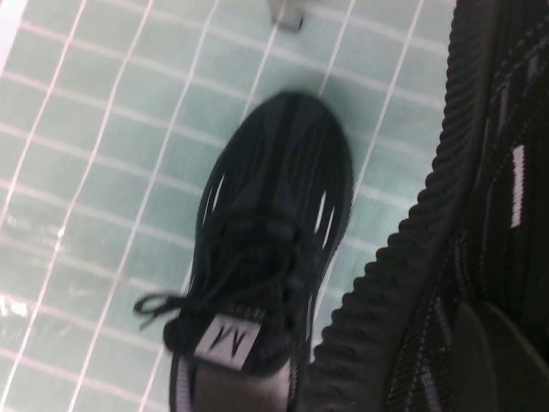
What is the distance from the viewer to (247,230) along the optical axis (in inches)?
11.99

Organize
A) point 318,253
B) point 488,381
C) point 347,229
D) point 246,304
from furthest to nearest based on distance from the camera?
point 347,229 → point 318,253 → point 246,304 → point 488,381

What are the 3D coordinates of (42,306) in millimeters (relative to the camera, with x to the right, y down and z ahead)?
(-170, 74, 387)

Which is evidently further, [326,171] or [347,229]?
[347,229]

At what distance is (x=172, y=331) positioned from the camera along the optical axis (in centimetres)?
26.9

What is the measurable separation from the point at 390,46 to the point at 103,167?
23.1 centimetres

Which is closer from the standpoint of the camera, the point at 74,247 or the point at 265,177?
the point at 265,177

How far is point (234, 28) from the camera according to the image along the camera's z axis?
39.1 centimetres

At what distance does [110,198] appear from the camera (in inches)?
15.30

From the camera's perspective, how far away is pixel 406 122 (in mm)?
375

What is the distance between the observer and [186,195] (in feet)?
1.260

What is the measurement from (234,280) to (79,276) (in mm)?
156

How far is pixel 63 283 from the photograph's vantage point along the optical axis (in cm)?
38.7

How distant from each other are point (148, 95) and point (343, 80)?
14.5cm

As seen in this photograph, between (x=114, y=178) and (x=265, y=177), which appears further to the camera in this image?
(x=114, y=178)

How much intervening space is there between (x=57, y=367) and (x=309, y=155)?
0.239 meters

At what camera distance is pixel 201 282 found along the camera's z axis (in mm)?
292

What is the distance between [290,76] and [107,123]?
0.141 metres

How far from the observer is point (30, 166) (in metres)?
0.396

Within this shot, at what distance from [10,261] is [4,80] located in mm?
137

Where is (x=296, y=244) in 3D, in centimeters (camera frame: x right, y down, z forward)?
(1.3, 2.3, 30.4)

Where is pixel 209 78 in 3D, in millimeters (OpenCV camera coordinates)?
(-49, -96, 390)

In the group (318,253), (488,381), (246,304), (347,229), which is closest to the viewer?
(488,381)
